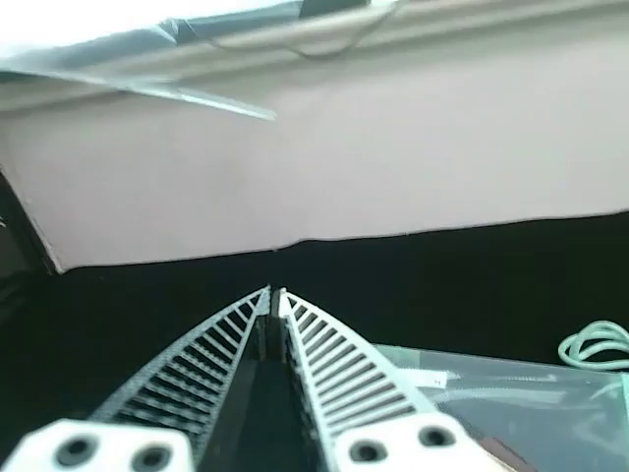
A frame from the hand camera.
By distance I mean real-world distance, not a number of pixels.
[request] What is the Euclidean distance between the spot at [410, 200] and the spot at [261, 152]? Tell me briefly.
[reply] They're about 22.2cm apart.
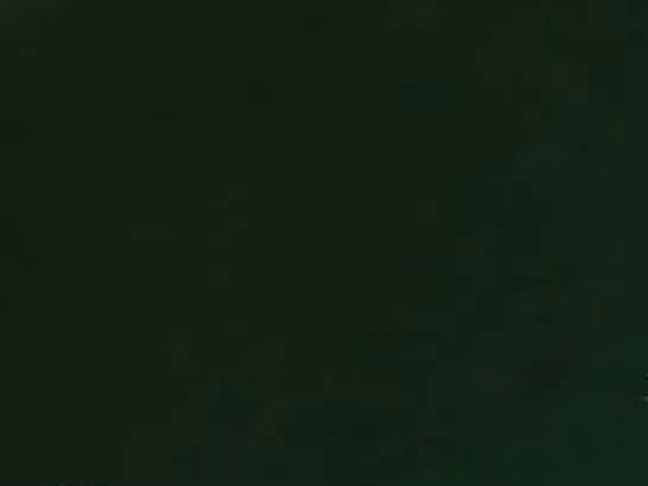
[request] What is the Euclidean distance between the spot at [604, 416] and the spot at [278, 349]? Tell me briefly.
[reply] They're about 8.9cm apart.
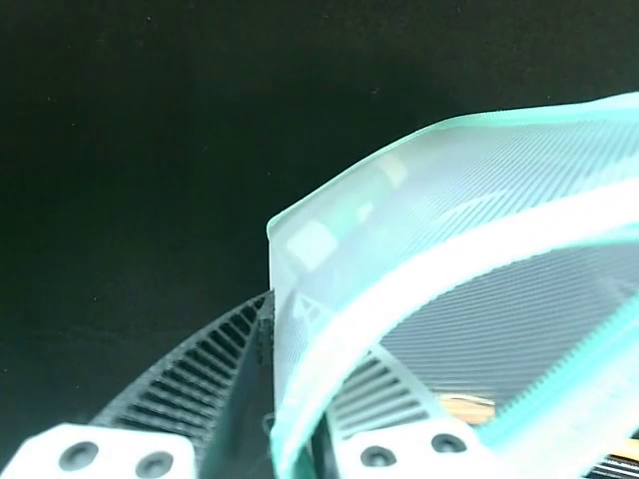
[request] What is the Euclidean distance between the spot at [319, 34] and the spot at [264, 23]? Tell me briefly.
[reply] They're about 3.3cm apart.
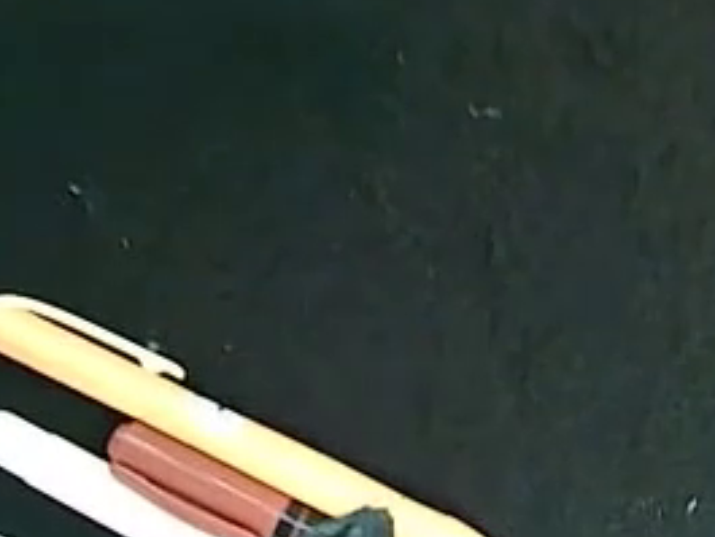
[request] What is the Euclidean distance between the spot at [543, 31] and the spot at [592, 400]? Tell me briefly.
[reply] They're about 8.7cm apart.
